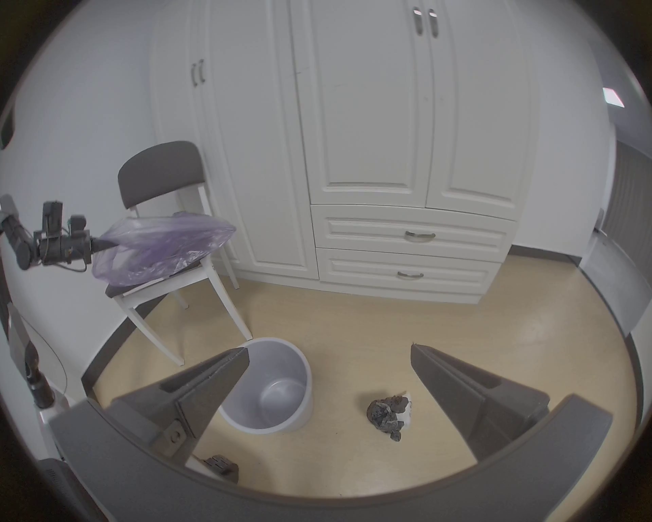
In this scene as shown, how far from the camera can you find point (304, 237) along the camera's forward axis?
71.4cm

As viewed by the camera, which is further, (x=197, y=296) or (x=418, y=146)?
(x=197, y=296)

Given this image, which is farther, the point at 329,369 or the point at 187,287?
the point at 187,287

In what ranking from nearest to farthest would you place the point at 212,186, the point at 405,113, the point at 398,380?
the point at 405,113, the point at 398,380, the point at 212,186

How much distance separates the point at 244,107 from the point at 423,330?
107.7cm

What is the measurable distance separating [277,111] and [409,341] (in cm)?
94.2

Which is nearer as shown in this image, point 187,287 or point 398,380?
point 398,380

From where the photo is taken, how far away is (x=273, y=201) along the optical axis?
647 millimetres

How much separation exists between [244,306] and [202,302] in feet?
0.920

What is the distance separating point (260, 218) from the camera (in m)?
0.707

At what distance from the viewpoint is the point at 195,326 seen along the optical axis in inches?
28.39

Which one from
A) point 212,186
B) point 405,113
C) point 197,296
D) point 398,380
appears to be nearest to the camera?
point 405,113

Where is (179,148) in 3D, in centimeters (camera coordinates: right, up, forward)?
(-58.7, 45.2, 49.7)

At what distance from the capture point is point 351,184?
1.798ft

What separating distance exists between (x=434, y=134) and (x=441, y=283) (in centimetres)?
56.8

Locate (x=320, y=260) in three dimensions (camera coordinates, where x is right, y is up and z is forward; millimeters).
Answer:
(-22, 8, 759)

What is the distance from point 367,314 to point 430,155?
0.645 meters

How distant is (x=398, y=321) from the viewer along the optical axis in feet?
2.293

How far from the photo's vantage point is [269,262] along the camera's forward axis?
0.853 meters

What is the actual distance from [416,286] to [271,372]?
2.146 feet

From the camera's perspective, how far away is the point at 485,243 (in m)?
0.520

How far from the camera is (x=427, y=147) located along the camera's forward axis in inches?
16.54

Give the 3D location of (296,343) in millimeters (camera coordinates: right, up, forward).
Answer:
(-116, -320, 656)
